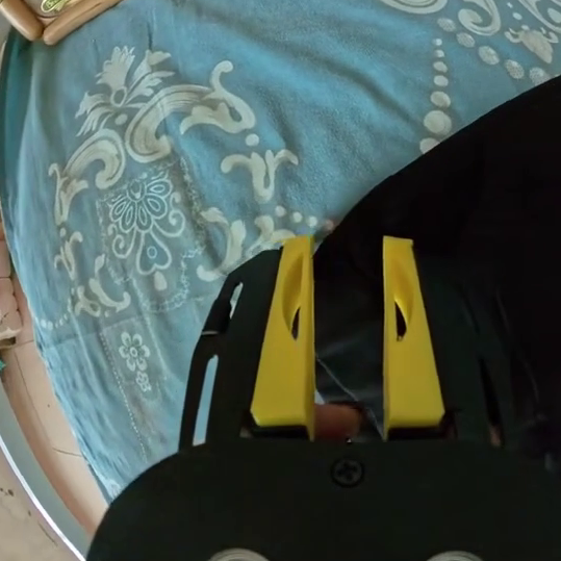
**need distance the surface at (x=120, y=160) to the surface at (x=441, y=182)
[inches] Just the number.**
12.8

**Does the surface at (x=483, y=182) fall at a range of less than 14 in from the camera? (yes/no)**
yes

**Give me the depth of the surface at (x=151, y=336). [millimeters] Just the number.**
295

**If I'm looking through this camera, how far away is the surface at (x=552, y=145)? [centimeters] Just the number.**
15.6

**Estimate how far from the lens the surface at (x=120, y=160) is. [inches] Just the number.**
11.4

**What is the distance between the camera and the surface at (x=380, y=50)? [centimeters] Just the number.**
20.5

